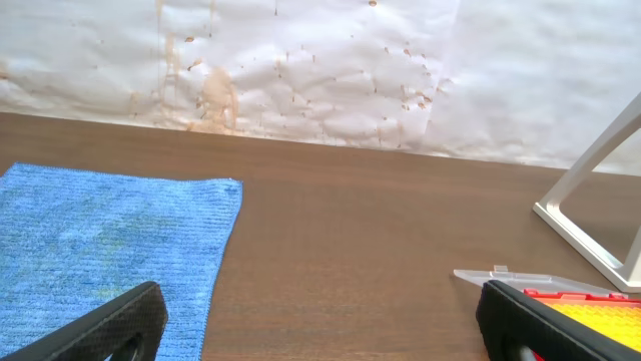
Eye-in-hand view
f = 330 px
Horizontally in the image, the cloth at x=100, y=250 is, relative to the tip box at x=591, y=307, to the left.
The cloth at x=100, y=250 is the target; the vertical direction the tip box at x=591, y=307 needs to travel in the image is up.
